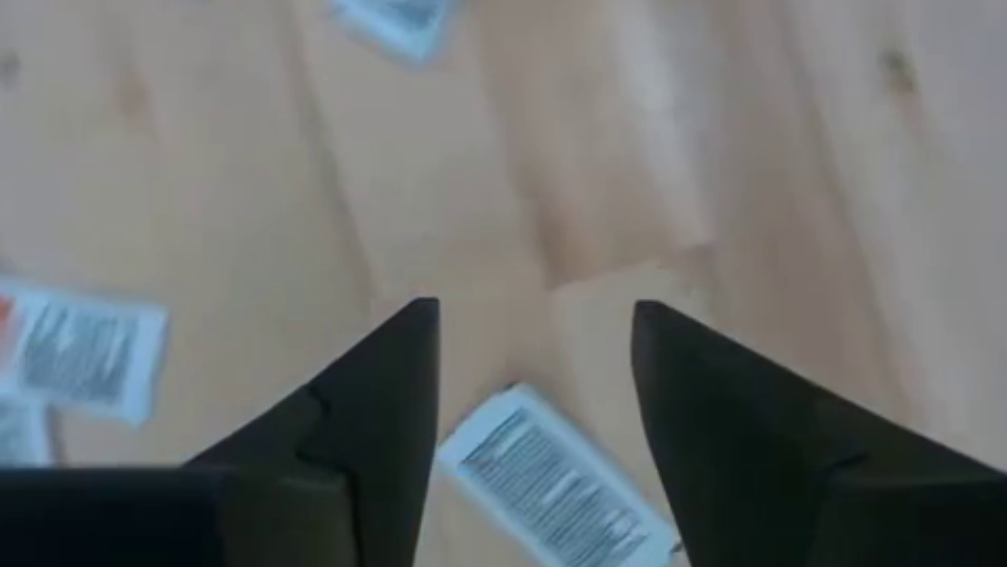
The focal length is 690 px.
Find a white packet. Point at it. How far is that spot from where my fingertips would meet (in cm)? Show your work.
Where the fingertips would meet: pixel (539, 324), depth ≈ 10.9 cm
White packet: pixel (550, 483), depth ≈ 17.6 cm
Forward = object depth − fingertip depth = 17.6 − 10.9 = 6.7 cm
Right of the fingertips ≈ 0.9 cm
Down from the fingertips ≈ 5.2 cm
Total distance = √(forward² + right² + down²) = √(6.7² + 0.9² + 5.2²) = 8.5 cm
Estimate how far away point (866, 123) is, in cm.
17.5
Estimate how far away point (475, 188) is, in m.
0.177
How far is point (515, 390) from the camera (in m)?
0.176
